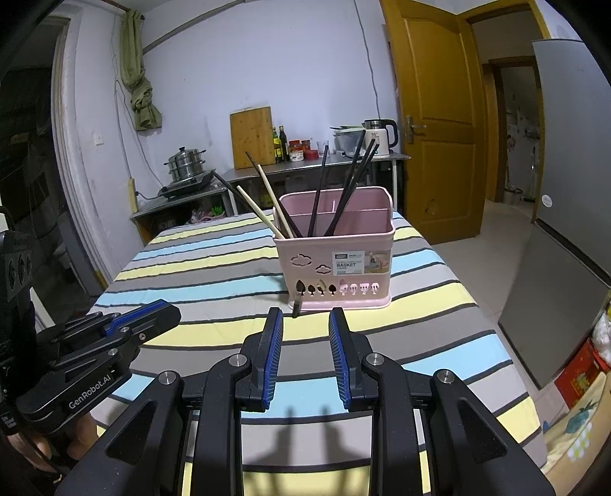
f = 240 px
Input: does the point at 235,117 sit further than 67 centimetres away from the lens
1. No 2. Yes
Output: 2.
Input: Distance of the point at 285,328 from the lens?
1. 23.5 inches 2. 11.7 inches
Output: 2.
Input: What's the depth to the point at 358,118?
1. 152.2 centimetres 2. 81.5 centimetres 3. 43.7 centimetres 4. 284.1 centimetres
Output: 1.
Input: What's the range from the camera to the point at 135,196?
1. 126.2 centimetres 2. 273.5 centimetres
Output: 1.
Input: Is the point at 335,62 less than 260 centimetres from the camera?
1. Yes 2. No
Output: 1.
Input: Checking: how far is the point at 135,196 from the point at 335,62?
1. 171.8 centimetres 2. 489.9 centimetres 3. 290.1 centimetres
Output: 1.
